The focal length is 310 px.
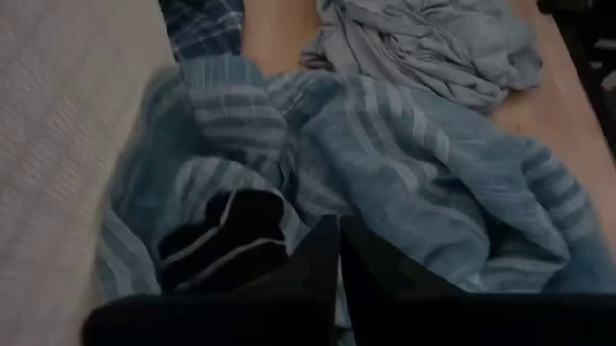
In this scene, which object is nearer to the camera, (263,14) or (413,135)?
(413,135)

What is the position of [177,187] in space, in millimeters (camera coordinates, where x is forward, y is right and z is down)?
(216, -92, 8)

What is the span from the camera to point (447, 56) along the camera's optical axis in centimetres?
30.7

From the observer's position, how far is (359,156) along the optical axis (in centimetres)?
21.5

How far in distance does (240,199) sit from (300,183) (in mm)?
50

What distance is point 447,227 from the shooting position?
20.2 cm

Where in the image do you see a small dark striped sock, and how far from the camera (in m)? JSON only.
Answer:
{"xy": [226, 245], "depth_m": 0.196}

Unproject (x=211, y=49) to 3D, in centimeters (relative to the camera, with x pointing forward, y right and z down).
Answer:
(32.4, -10.3, -13.3)

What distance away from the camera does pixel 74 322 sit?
0.181 meters

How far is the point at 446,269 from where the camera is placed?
19.7 cm

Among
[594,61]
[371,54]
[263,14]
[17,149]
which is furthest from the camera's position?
[594,61]

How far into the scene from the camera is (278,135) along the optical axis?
0.802 ft

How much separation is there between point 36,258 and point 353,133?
0.191m

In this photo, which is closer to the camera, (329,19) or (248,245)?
(248,245)

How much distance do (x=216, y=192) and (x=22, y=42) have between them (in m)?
0.127

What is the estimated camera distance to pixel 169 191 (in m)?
0.214

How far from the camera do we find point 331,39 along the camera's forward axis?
1.098 ft
